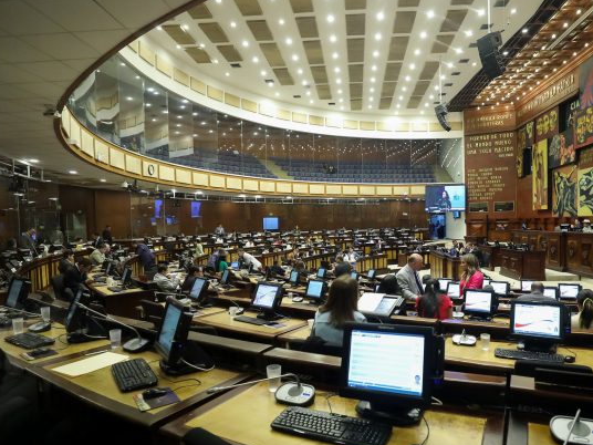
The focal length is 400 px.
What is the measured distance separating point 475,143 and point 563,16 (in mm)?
8655

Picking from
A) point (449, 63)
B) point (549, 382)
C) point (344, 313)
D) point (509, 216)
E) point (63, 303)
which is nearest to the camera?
point (549, 382)

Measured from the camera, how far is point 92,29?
4201mm

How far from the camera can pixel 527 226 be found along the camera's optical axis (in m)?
17.1

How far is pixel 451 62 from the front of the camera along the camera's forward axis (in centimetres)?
1486

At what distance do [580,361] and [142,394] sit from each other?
3.23 metres

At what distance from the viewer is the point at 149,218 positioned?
1884 centimetres

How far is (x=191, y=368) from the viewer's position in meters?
2.72

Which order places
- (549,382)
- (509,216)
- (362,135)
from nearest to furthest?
(549,382) → (509,216) → (362,135)

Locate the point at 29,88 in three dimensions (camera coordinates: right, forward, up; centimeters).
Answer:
(-351, 559, 177)

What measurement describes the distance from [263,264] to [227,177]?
6959mm

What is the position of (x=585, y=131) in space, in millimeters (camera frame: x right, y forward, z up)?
(9487, 12562, 2987)

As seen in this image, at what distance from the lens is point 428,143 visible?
26.6 meters

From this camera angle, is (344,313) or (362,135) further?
(362,135)

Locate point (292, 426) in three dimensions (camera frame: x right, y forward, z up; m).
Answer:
(-0.02, 1.85, -0.96)

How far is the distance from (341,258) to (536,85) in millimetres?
11990

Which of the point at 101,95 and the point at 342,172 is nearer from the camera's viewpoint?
the point at 101,95

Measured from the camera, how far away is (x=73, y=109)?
8.87m

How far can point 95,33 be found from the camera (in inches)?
169

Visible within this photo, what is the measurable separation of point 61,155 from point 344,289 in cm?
940

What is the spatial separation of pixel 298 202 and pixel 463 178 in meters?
9.74

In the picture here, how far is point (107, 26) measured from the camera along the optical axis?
13.7ft

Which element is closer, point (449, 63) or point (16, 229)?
point (16, 229)
